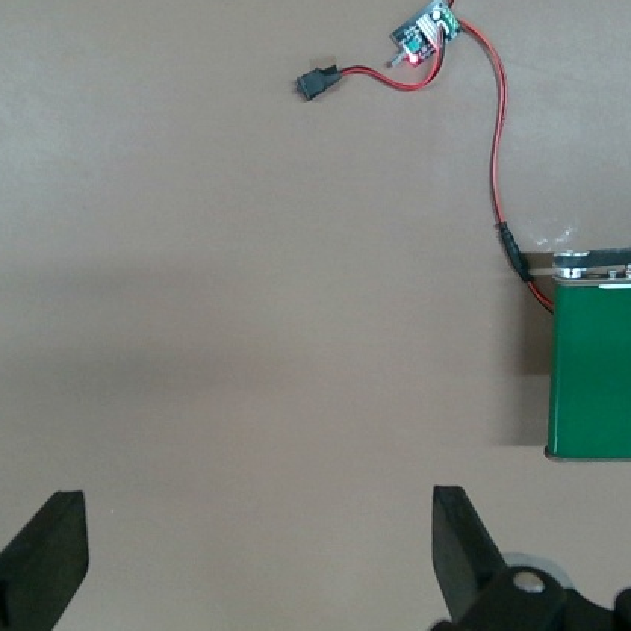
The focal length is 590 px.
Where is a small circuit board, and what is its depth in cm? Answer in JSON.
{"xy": [418, 38], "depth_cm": 50.0}
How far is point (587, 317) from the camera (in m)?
0.476
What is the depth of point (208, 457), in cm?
59.0
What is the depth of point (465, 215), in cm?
53.3
